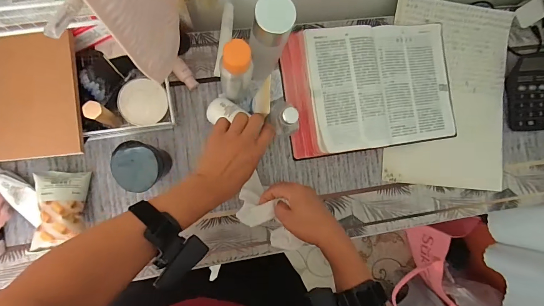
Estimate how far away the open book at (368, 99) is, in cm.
55.1
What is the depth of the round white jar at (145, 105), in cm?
49.0
